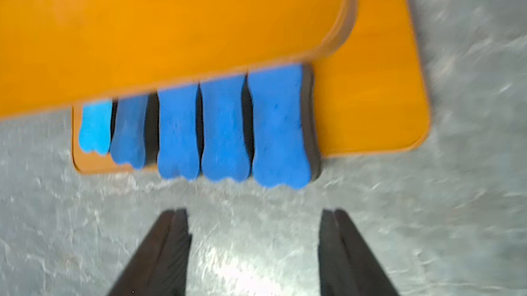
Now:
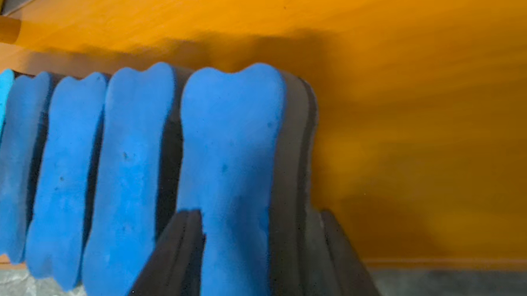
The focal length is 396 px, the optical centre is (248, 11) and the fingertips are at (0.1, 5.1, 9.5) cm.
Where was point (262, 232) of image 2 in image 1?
[299, 132]
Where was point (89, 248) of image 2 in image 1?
[204, 155]
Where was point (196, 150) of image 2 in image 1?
[261, 101]
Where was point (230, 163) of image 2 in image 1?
[279, 104]
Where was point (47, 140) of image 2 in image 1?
[160, 107]
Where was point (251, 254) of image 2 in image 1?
[295, 141]
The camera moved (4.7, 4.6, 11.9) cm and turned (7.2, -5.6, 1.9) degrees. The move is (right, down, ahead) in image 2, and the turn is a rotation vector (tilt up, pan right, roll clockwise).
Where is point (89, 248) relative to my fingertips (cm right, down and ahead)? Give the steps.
In image 1: (204, 155)
Lens distortion: small
Corrected for the turn = (204, 155) rotated by (-7.2, 5.6, -1.9) degrees = (247, 214)
Disparity in x = 247 − 89 = 158 px
Pixels from centre = 247 − 248 = -1 px
Depth = (focal length × move right − pixels from centre × move ahead) / disparity = (396 × 4.7 − (-1) × 11.9) / 158 = (1861.2 − (-11.9)) / 158 = 1873.1 / 158 = 11.9 cm
Right of the camera ≈ -4.8 cm
Down from the camera ≈ 6.7 cm
From the fingertips = (right, down, depth) − fingertips = (-4.8, 6.7, 11.9) − (0.1, 5.1, 9.5) = (-4.9, 1.6, 2.4) cm
Between the fingers? no
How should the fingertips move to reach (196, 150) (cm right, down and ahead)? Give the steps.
In image 1: (261, 101)
Lens distortion: small
Corrected for the turn = (261, 101) rotated by (-7.2, 5.6, -1.9) degrees = (305, 155)
Disparity in x = 305 − 196 = 109 px
Pixels from centre = 305 − 248 = 57 px
Depth = (focal length × move right − pixels from centre × move ahead) / disparity = (396 × 4.7 − 57 × 11.9) / 109 = (1861.2 − 678.3) / 109 = 1182.9 / 109 = 10.9 cm
Right of the camera ≈ -1.4 cm
Down from the camera ≈ 3.5 cm
From the fingertips = (right, down, depth) − fingertips = (-1.4, 3.5, 10.9) − (0.1, 5.1, 9.5) = (-1.5, -1.6, 1.4) cm
Between the fingers? no
